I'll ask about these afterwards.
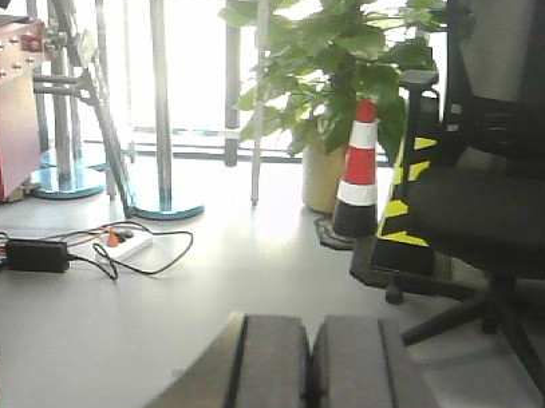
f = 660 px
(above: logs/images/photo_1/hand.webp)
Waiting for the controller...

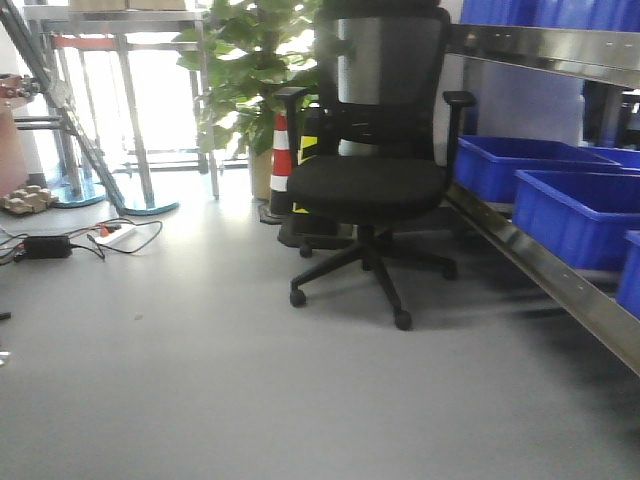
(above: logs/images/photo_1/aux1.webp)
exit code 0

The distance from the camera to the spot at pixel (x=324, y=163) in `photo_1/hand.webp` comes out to 8.0 ft.
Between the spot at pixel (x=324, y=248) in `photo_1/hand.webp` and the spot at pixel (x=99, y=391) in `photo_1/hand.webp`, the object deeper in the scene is the spot at pixel (x=324, y=248) in `photo_1/hand.webp`.
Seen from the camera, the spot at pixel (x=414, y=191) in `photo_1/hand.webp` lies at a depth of 5.0 ft.
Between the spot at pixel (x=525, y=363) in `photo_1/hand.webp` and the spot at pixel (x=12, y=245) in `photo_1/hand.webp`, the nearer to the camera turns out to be the spot at pixel (x=525, y=363) in `photo_1/hand.webp`.
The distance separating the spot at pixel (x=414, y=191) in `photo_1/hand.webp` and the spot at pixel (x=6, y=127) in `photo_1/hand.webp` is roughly 3.0 ft.
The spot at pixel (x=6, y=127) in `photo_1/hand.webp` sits 4.7 ft from the camera.
